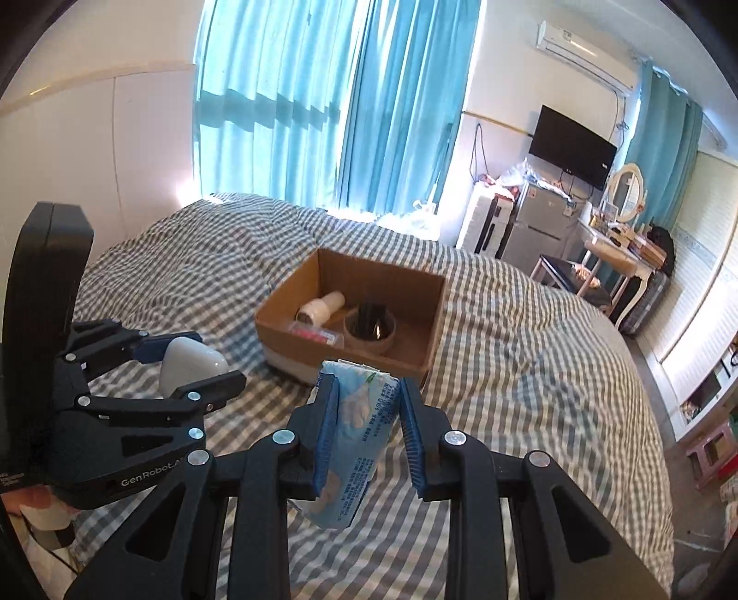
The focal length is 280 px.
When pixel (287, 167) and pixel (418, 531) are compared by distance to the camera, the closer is pixel (418, 531).
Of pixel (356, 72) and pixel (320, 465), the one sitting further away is pixel (356, 72).
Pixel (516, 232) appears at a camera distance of 179 centimetres.
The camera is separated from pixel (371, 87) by 182 centimetres.
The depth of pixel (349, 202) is 252 centimetres.
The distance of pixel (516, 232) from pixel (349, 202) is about 150 centimetres.
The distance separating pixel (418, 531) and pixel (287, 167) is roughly 181 centimetres.
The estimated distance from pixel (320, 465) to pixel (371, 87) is 257 centimetres.
